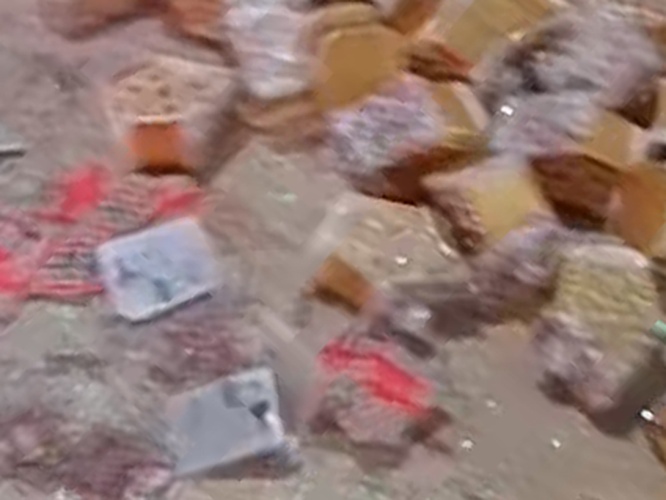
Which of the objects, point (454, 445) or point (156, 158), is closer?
point (454, 445)

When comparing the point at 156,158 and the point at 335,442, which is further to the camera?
the point at 156,158

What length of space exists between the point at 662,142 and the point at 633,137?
0.016 metres

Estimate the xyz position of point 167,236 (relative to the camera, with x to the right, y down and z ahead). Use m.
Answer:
(-0.094, -0.008, 0.634)

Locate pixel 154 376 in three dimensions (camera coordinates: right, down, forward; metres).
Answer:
(-0.096, 0.068, 0.600)

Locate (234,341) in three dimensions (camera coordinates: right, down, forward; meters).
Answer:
(-0.054, 0.050, 0.612)

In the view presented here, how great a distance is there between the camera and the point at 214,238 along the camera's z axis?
63.6 centimetres

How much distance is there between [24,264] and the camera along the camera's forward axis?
0.625 metres

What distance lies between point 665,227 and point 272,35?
0.798 feet

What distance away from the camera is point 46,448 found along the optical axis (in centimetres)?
57.4

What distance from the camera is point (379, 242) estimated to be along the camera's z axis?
611 mm

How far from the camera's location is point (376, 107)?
2.076ft

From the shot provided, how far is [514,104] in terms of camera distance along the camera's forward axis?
654mm

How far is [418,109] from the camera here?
62.8 centimetres

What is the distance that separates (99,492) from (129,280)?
4.81 inches

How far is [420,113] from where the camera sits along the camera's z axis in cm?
62.9

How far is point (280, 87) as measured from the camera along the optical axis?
66.0cm

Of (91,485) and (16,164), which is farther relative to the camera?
(16,164)

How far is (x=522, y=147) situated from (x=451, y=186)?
0.050m

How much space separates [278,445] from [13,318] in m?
0.167

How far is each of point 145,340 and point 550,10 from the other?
12.48 inches
